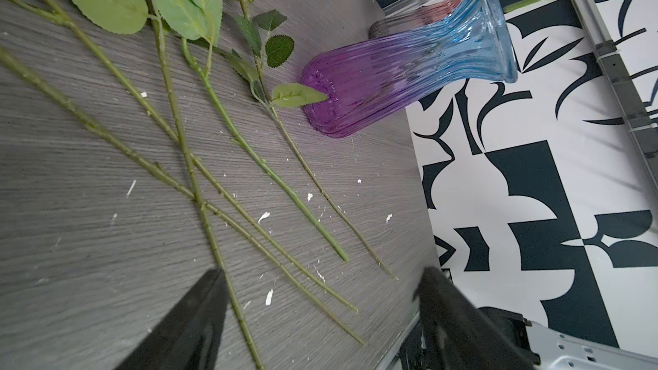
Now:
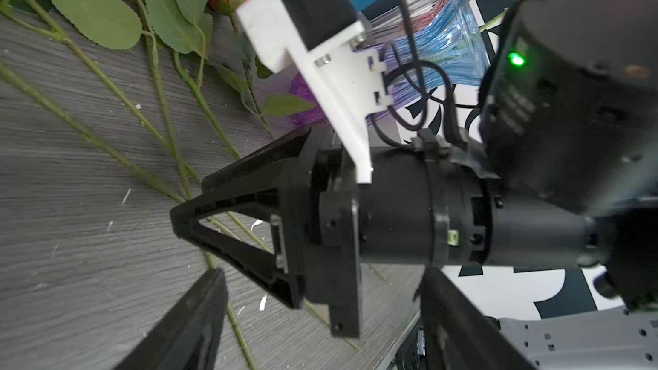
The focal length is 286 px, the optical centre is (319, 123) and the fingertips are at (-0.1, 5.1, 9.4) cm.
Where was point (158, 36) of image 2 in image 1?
[165, 20]
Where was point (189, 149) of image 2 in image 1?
[196, 139]
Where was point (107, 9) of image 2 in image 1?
out of view
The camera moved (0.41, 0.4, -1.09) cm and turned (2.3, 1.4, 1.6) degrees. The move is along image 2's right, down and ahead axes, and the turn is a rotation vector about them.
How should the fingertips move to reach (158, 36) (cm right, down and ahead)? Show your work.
Same point in image 1: (165, 20)
Lens distortion: small
Corrected for the turn = (165, 20) rotated by (-2.3, -1.4, -1.6) degrees = (155, 36)
Disparity in x = 155 - 158 = -3 px, too small to triangulate
Estimated depth ≈ 21.9 cm
Right of the camera ≈ -12.4 cm
Down from the camera ≈ -6.2 cm
From the fingertips = (right, down, depth) - fingertips = (-12.4, -6.2, 21.9) - (-0.1, 5.1, 9.4) = (-12.3, -11.3, 12.5) cm
Would the fingertips close on that exact spot? no
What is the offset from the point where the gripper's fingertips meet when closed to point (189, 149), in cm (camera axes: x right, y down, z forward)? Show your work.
Same point in image 1: (196, 139)
Lens distortion: small
Corrected for the turn = (196, 139) rotated by (-2.3, -1.4, -1.6) degrees = (188, 154)
Disparity in y = 154 - 149 = 5 px, too small to triangulate
Estimated depth ≈ 22.9 cm
Right of the camera = (x - centre x) × depth / focal length = (189 - 319) × 22.9 / 286 = -10.4 cm
Down from the camera = (y - centre y) × depth / focal length = (149 - 123) × 22.9 / 286 = 2.1 cm
From the fingertips = (right, down, depth) - fingertips = (-10.4, 2.1, 22.9) - (-0.1, 5.1, 9.4) = (-10.3, -3.0, 13.5) cm
Would the fingertips close on that exact spot? no
